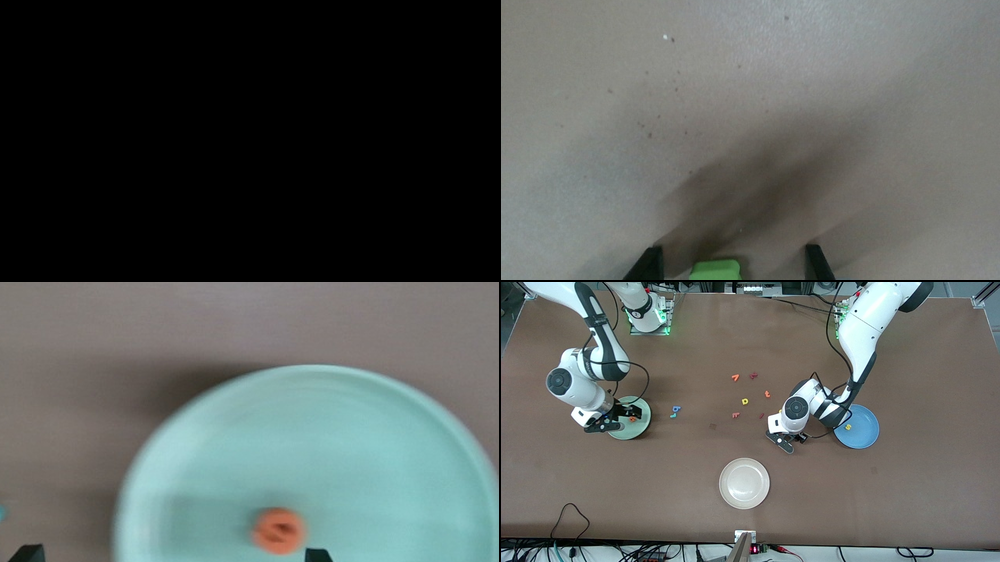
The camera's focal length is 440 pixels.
With respect to the fingers, the plate at (388, 453) is located on the right.
In the gripper's forward direction, the gap from the tips to the plate at (388, 453) measures 7.5 centimetres.
